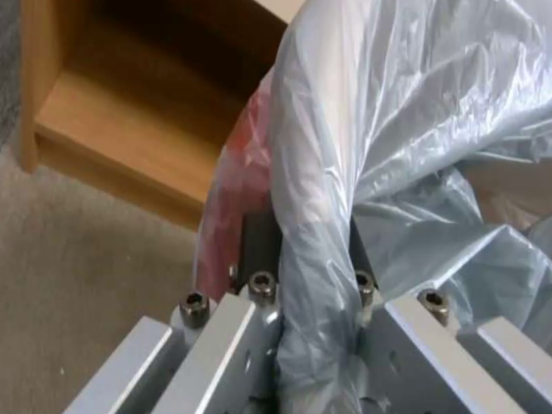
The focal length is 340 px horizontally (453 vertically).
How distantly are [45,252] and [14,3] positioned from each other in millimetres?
312

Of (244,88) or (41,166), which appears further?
(244,88)

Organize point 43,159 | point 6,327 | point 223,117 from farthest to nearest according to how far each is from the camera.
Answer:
point 223,117 → point 43,159 → point 6,327

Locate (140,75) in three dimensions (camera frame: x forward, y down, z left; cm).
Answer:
(45.5, -13.7, 18.8)

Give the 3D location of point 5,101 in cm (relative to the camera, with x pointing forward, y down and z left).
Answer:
(41.0, -10.1, 34.7)

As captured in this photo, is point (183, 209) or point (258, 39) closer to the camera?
point (183, 209)

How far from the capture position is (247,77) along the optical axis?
582 mm

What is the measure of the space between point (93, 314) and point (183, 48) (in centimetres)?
32.5

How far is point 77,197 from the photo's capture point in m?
0.41

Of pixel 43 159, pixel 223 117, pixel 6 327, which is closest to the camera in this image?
pixel 6 327

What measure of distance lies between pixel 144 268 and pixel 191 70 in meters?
0.24

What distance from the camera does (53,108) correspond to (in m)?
0.37

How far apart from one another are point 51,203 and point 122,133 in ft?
0.34

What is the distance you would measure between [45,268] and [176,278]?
0.487 feet

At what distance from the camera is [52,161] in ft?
1.31

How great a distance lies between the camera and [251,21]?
577 millimetres

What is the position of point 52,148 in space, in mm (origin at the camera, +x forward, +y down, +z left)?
(385, -52, 266)

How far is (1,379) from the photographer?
30.5 cm

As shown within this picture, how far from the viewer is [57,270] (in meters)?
0.37

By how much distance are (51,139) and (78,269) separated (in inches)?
4.48

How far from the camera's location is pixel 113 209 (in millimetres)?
429

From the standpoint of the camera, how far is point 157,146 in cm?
42.4
